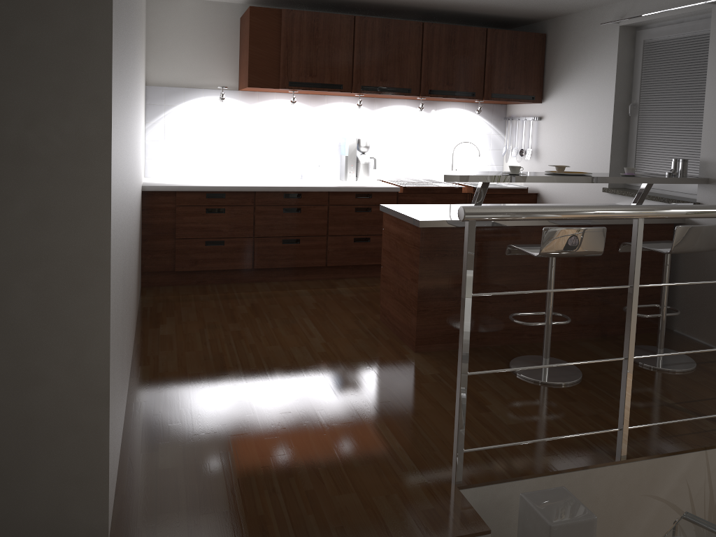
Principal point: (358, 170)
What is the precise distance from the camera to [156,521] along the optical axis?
2015 mm

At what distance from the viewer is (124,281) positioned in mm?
2585

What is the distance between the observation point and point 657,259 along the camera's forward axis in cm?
410

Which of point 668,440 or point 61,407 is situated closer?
point 61,407

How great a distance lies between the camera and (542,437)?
8.76ft

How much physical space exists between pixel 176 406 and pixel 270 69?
2823mm

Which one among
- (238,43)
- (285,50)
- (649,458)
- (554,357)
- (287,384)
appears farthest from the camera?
(238,43)

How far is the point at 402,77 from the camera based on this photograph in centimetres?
523

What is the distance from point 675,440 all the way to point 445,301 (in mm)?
1358

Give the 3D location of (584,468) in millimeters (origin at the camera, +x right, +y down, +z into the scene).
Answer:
(908, 1194, 2450)

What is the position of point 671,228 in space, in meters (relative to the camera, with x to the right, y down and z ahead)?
(2.10, 0.39, 4.11)

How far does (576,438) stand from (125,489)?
6.07 feet

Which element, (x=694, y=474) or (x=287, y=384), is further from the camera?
(x=287, y=384)

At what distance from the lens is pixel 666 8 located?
4.30m

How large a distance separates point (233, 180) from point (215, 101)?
2.38 feet

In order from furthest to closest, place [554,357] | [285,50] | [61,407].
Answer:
[285,50] → [554,357] → [61,407]

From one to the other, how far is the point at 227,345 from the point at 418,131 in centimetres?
310

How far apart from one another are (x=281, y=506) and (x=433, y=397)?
111 centimetres

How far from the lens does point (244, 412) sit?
2.79 m

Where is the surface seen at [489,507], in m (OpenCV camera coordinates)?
(0.50, 1.28, 2.33)

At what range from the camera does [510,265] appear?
3752mm

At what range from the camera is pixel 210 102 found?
5.38m

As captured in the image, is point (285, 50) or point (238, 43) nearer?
point (285, 50)
